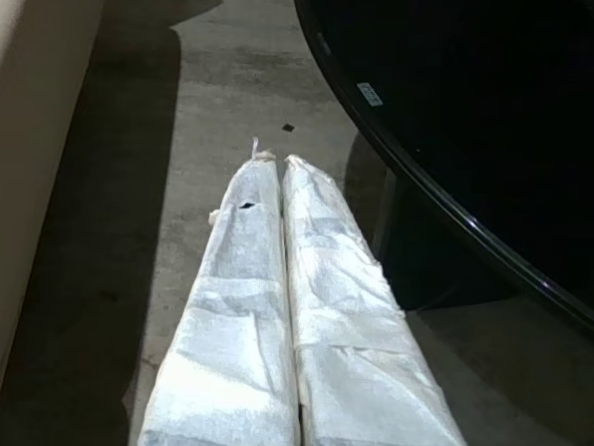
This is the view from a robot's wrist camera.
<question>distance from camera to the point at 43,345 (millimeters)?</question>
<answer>around 778 millimeters</answer>
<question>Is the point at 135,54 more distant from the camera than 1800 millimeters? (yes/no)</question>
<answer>no</answer>
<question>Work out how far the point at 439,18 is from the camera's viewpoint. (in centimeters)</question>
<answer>around 58.0 centimeters</answer>
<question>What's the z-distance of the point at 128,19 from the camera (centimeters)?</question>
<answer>around 122.4 centimeters</answer>
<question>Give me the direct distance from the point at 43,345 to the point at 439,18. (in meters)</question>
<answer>around 0.585 meters</answer>
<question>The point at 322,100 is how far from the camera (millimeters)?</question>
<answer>around 1164 millimeters</answer>
